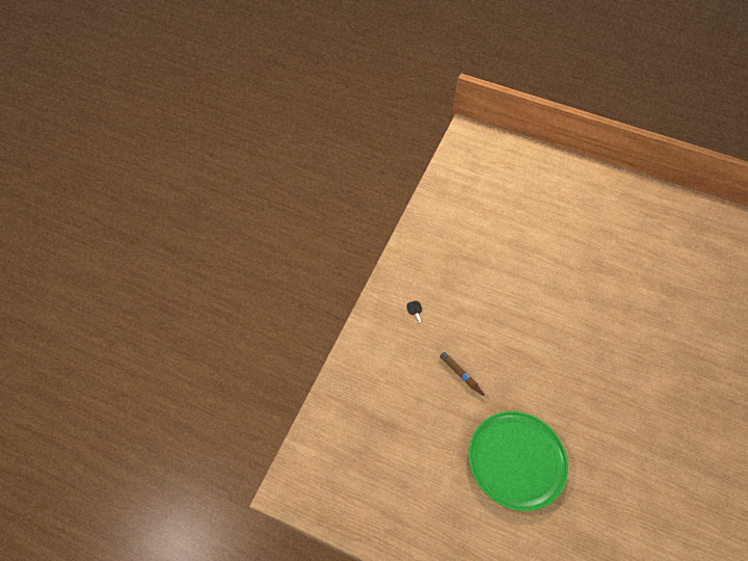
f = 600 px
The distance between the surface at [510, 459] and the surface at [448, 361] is 20.2 centimetres.
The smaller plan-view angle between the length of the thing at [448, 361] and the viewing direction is 45 degrees.
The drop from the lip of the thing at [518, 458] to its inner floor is 1.1 centimetres.
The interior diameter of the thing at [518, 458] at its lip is 16.1 centimetres.
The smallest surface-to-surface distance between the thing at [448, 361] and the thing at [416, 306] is 7.8 centimetres.
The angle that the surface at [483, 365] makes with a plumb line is 90 degrees.
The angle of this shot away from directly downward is 33 degrees.
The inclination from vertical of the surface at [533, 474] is 90 degrees.
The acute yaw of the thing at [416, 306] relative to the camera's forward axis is 20 degrees.
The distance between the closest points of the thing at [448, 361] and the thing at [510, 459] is 3.2 centimetres.
